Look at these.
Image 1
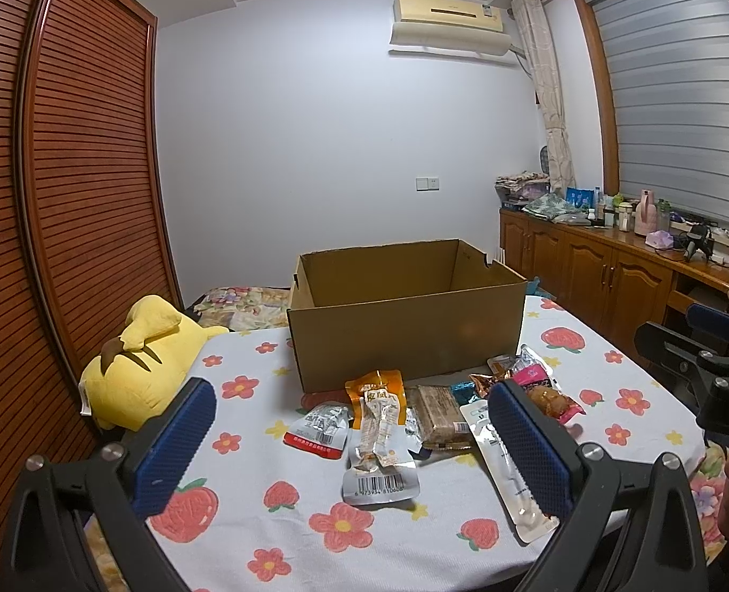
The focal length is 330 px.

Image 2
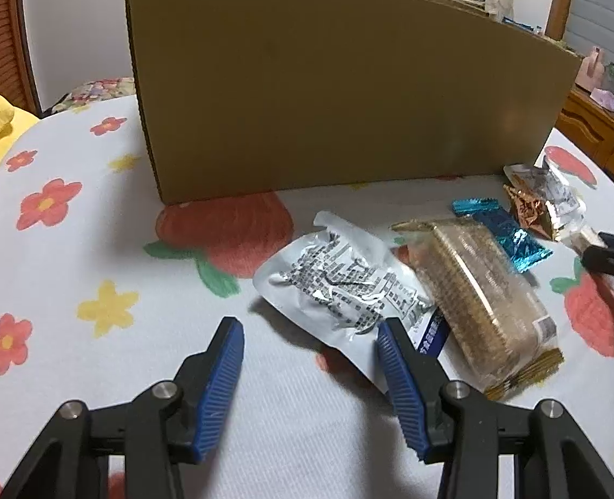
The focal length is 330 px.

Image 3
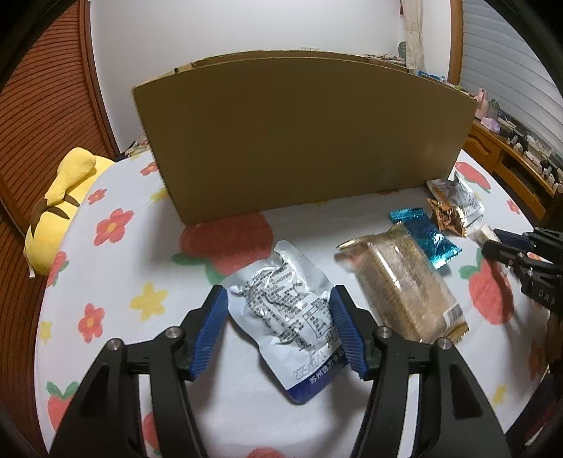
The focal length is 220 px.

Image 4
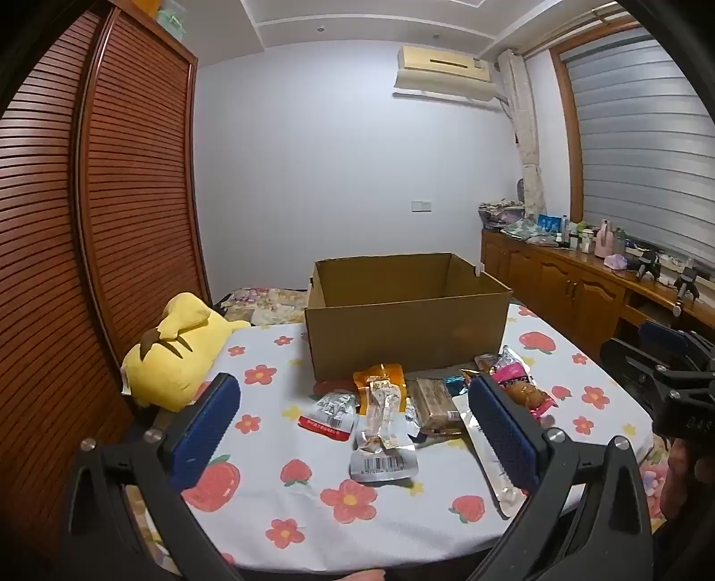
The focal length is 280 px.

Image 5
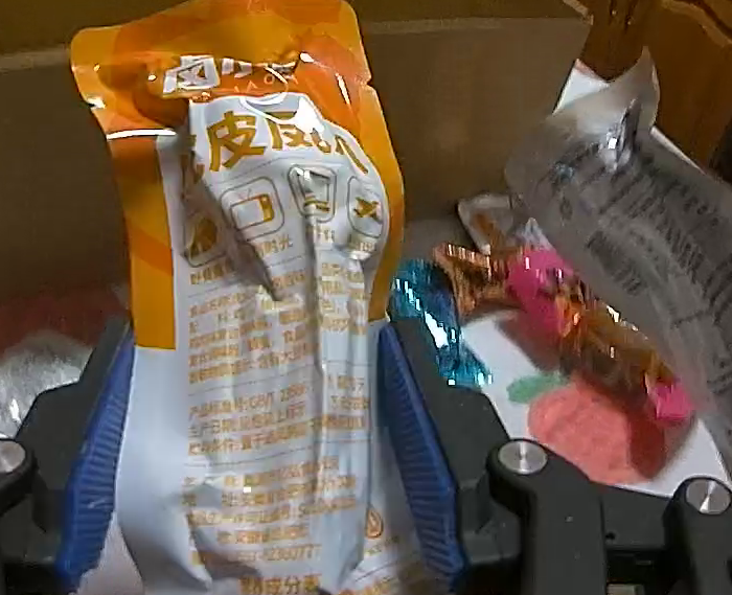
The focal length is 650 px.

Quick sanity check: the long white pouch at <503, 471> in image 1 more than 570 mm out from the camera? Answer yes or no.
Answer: No
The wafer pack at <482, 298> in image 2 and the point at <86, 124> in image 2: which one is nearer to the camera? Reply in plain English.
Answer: The wafer pack at <482, 298> in image 2 and the point at <86, 124> in image 2 differ in depth, and the closer of them is the wafer pack at <482, 298> in image 2.
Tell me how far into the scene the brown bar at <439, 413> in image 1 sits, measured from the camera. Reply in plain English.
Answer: The estimated depth of the brown bar at <439, 413> in image 1 from the camera is 320 mm.
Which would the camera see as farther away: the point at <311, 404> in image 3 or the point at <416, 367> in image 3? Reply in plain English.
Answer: Of the point at <311, 404> in image 3 and the point at <416, 367> in image 3, the more remote from the camera is the point at <311, 404> in image 3.
